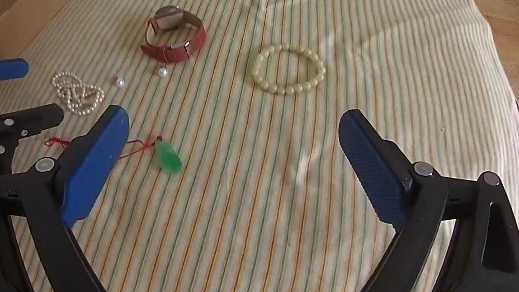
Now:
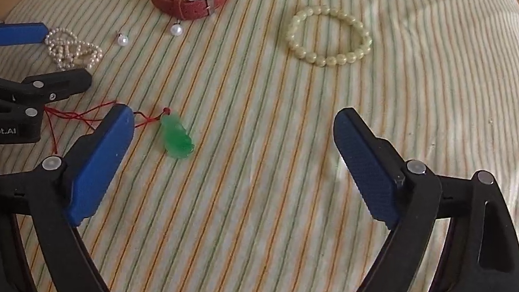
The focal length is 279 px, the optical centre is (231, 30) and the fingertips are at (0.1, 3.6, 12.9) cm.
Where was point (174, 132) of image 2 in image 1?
[166, 154]
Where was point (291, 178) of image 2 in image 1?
[259, 185]
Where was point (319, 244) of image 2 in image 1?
[286, 236]
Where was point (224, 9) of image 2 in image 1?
[201, 52]
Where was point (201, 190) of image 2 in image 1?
[190, 198]
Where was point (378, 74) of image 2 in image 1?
[331, 98]
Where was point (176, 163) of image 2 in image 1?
[169, 178]
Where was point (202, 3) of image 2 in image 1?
[182, 49]
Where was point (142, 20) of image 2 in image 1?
[134, 64]
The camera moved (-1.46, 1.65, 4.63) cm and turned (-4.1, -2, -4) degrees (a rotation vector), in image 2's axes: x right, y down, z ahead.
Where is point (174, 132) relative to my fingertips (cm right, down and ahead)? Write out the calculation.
Match in image 1: (166, 154)
Lens distortion: too large to triangulate
Depth by eye ≈ 15.7 cm
Right of the camera ≈ -3.4 cm
Down from the camera ≈ 6.2 cm
Offset = (right, down, depth) − fingertips = (-3.4, 6.2, 15.7) − (0.1, 3.6, 12.9) = (-3.5, 2.6, 2.8) cm
Between the fingers? no
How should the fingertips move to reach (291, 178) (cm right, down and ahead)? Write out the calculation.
Match in image 1: (259, 185)
Lens distortion: too large to triangulate
Depth by eye ≈ 13.9 cm
Right of the camera ≈ 3.4 cm
Down from the camera ≈ 8.4 cm
Offset = (right, down, depth) − fingertips = (3.4, 8.4, 13.9) − (0.1, 3.6, 12.9) = (3.3, 4.8, 1.0) cm
Between the fingers? no
